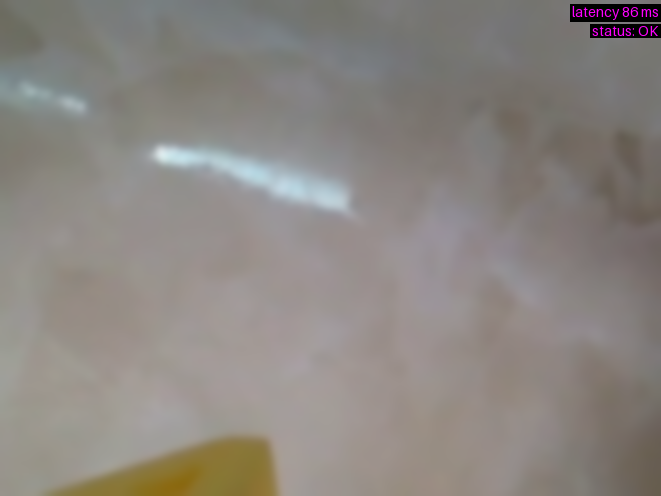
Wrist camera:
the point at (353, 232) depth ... 16.6 cm.
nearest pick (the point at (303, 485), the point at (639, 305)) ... The point at (303, 485).
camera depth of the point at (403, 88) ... 16.3 cm.
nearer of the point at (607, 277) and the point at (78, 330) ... The point at (78, 330).
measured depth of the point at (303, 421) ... 17.1 cm.
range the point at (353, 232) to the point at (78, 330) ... 4.9 cm.
